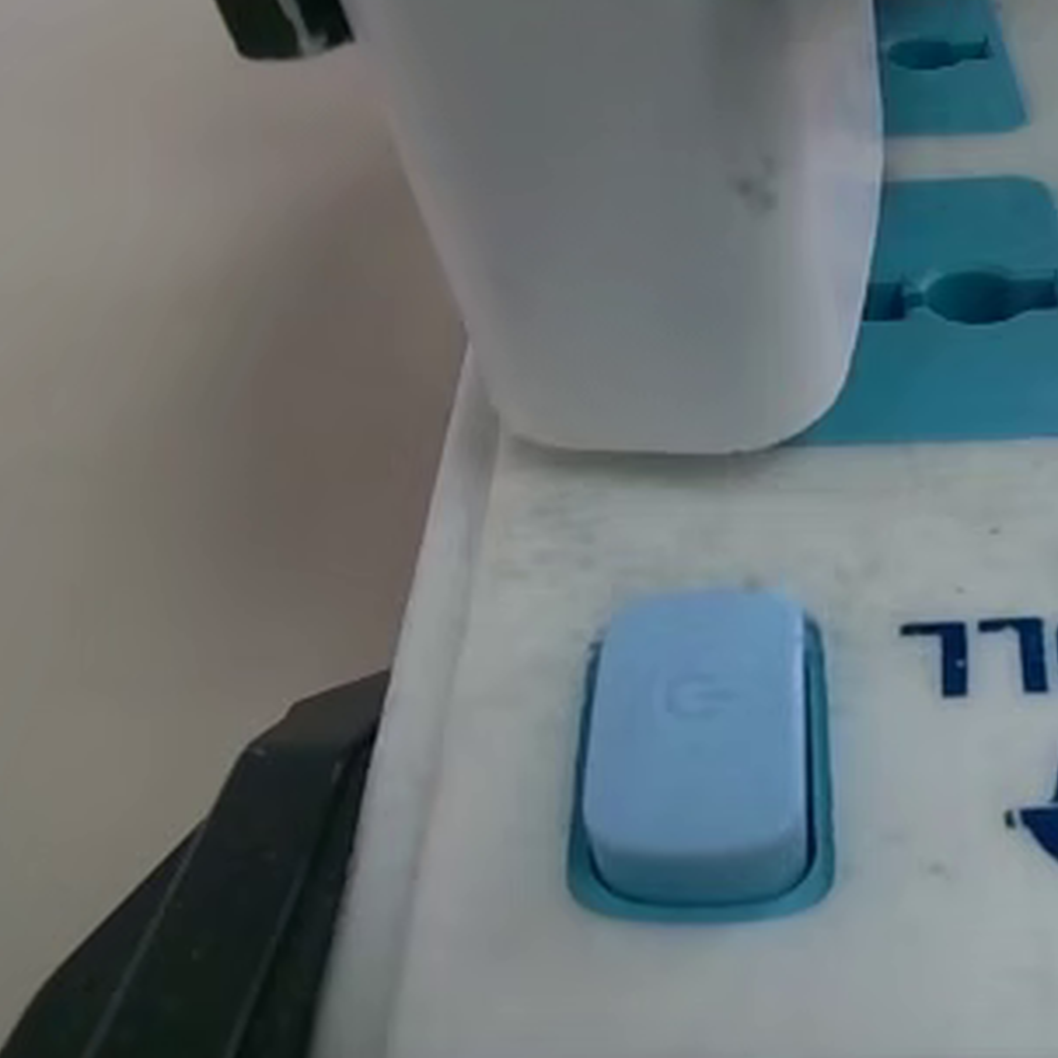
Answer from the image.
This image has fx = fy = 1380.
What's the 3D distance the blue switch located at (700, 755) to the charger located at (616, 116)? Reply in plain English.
About 3.2 centimeters, straight-line.
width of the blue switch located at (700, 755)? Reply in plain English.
Something like 1.2 centimeters.
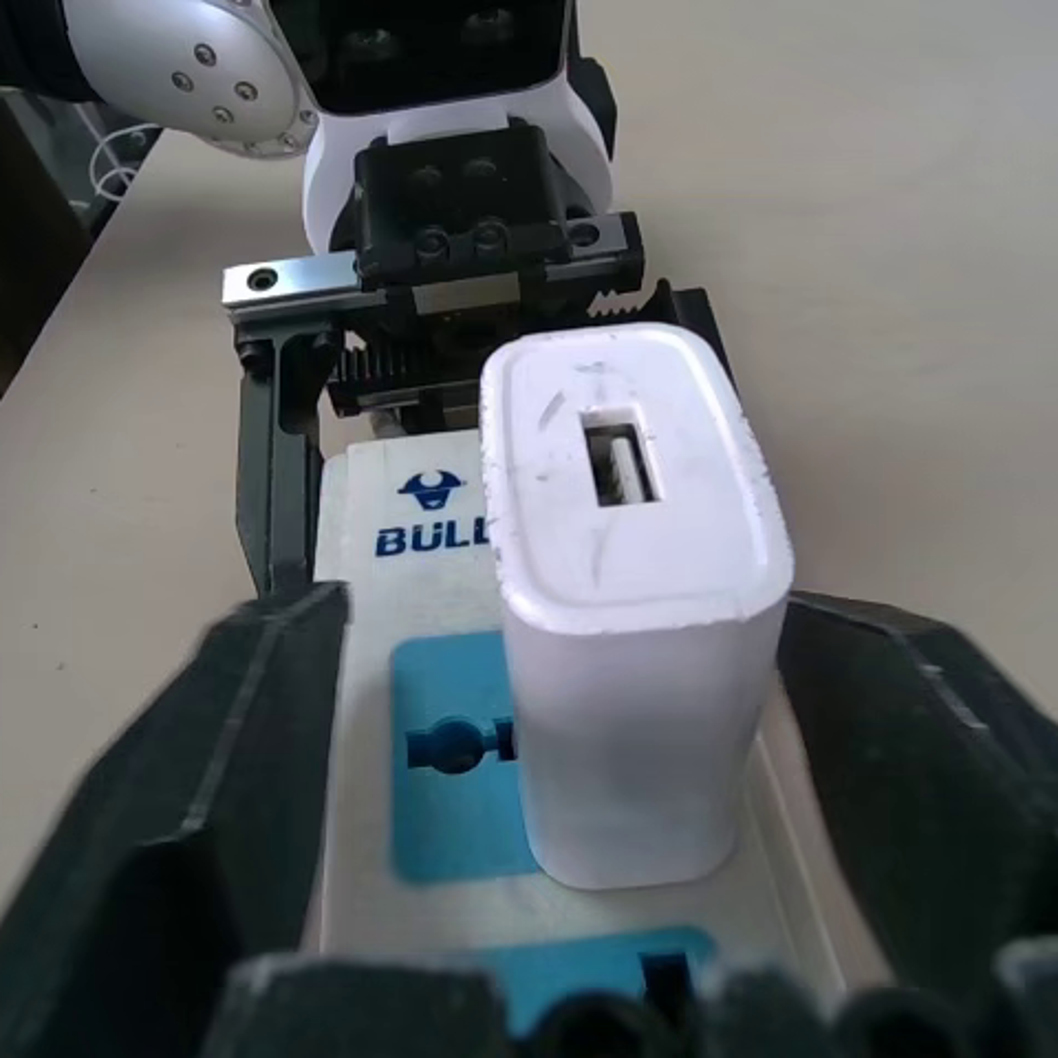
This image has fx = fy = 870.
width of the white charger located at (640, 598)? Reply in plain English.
Something like 2.5 centimeters.
